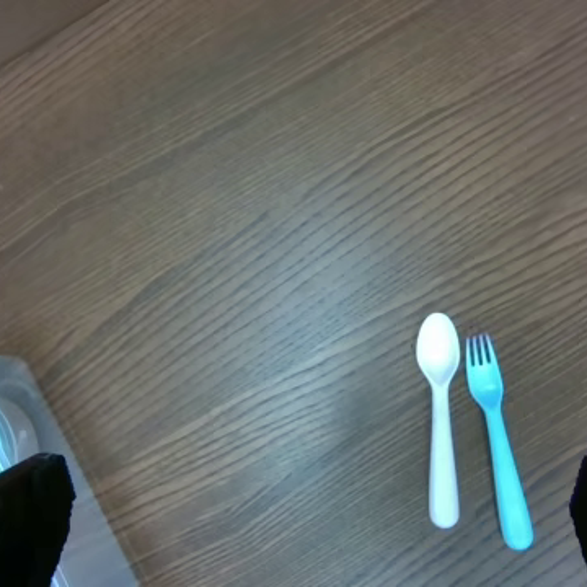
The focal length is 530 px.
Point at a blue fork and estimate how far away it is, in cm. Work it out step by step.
Location: (483, 366)
Edges: (474, 336), (523, 549)
Span in pixels = √((523 − 474)² + (549 − 336)²) = 219 px
Actual span ≈ 15.8 cm
Distance = focal length × actual span / span in pixels = 530 × 15.8 / 219 = 38.2 cm
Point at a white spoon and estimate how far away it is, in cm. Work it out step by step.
Location: (439, 341)
Edges: (437, 313), (437, 525)
Span in pixels = 525 − 313 = 212 px
Actual span ≈ 15.8 cm
Distance = focal length × actual span / span in pixels = 530 × 15.8 / 212 = 39.5 cm
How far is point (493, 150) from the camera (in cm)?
43.1
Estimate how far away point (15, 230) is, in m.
0.468
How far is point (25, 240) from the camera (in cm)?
46.6
